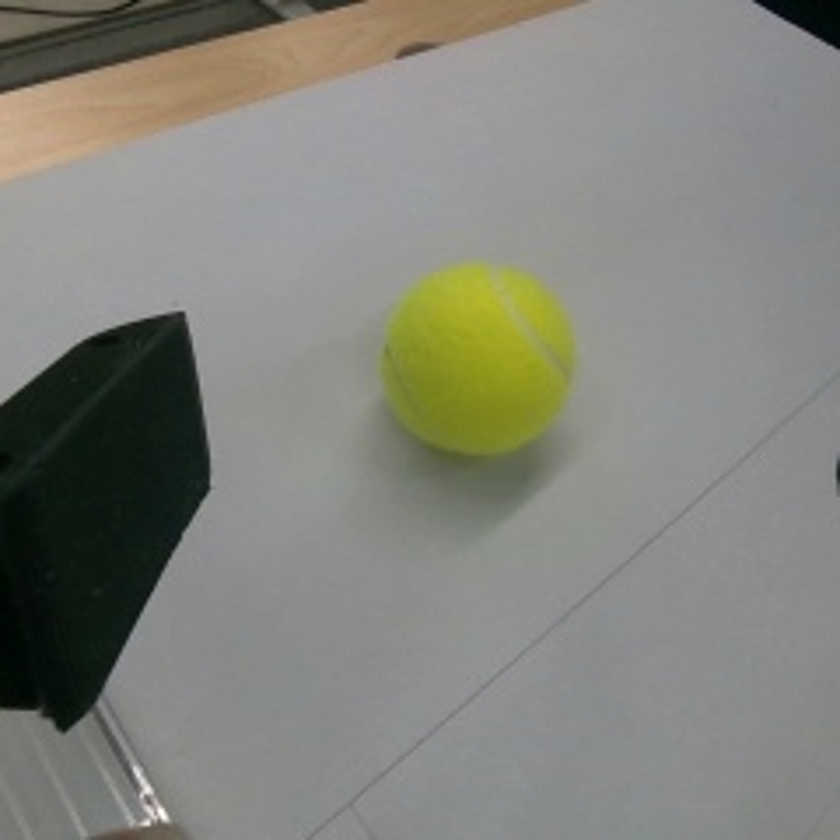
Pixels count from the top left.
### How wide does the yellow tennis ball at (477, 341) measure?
around 6.2 cm

